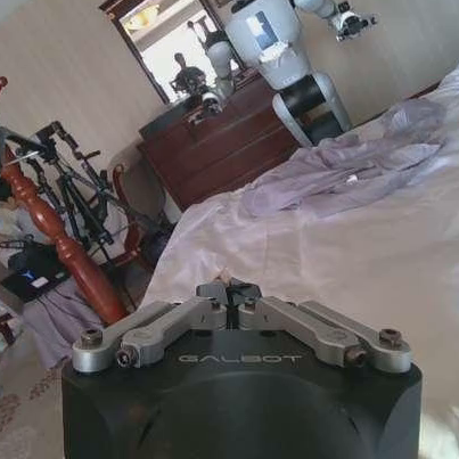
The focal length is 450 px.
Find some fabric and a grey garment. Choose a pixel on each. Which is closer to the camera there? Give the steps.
Fabric: pixel (457, 260), depth ≈ 67.6 cm
Grey garment: pixel (341, 174), depth ≈ 116.2 cm
Depths: 67.6 < 116.2
Closer: fabric
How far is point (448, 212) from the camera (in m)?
0.81
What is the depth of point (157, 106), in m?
3.68
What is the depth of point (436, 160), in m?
1.00
